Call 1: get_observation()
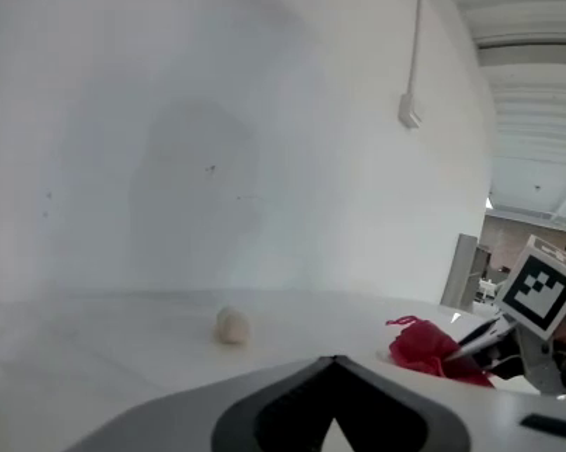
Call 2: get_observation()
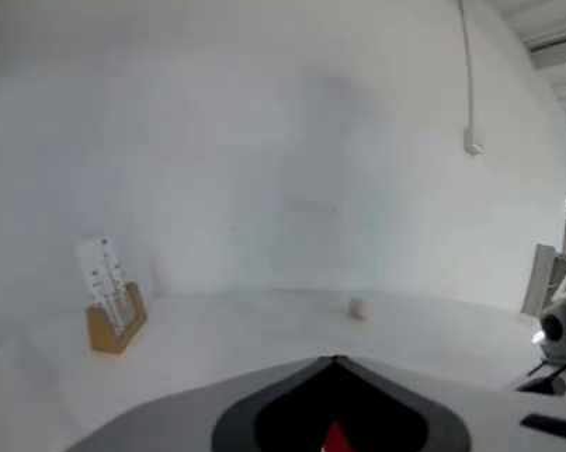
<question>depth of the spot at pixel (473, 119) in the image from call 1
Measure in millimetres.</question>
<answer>Around 966mm</answer>
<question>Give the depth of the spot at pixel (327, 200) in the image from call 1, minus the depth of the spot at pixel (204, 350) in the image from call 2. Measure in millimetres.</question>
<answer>216mm</answer>
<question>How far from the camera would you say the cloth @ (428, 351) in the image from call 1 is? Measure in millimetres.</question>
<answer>Around 199mm</answer>
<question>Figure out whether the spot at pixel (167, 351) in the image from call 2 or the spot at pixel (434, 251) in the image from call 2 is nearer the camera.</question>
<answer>The spot at pixel (167, 351) in the image from call 2</answer>
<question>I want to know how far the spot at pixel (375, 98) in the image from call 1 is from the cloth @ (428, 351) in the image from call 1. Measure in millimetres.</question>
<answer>Around 597mm</answer>
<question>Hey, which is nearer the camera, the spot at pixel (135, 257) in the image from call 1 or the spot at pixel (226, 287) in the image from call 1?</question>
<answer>The spot at pixel (135, 257) in the image from call 1</answer>
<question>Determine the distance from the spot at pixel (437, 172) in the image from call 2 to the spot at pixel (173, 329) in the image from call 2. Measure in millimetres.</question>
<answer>Around 776mm</answer>
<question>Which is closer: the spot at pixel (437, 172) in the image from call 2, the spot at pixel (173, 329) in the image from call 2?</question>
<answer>The spot at pixel (173, 329) in the image from call 2</answer>
